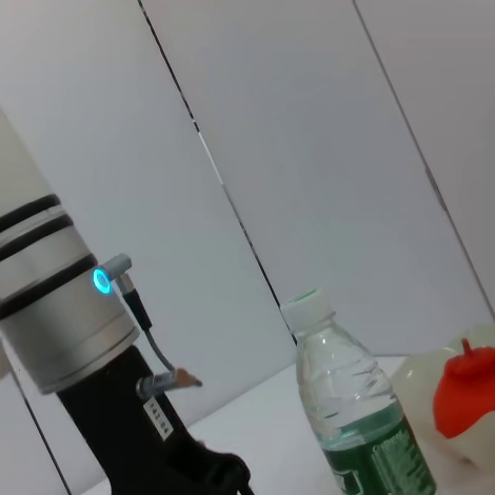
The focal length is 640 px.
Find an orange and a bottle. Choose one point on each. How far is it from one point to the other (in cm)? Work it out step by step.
Orange: at (473, 391), depth: about 48.4 cm
Bottle: at (357, 422), depth: about 40.1 cm
Difference across the image: about 10.6 cm
Depth difference = 48.4 - 40.1 = 8.3 cm
Straight-line distance = sqrt(difference across the image^2 + depth difference^2) = sqrt(10.6^2 + 8.3^2) = 13.5 cm
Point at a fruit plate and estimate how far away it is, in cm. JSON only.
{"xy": [426, 422], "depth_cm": 52.6}
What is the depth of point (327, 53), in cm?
70.8
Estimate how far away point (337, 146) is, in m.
0.753
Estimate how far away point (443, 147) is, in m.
0.623
